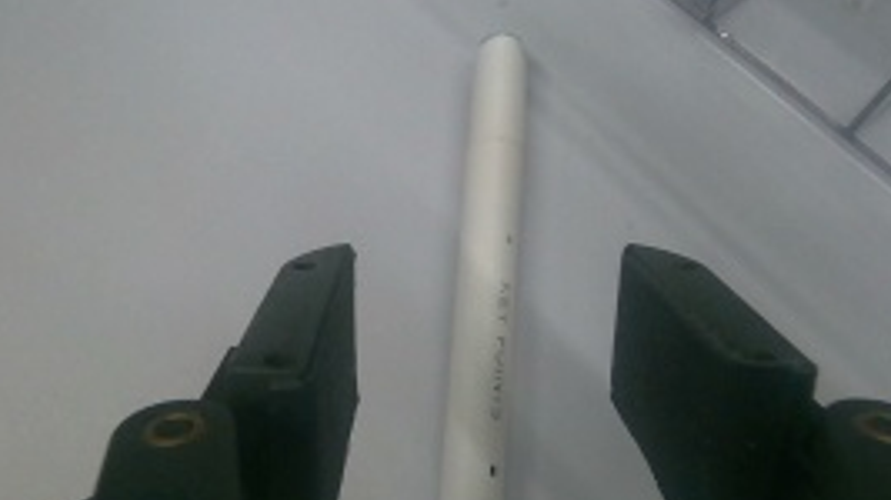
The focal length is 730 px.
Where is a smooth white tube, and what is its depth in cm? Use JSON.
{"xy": [482, 335], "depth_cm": 14.8}
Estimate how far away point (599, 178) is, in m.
0.167
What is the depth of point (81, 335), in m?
0.172
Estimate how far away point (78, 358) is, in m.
0.170
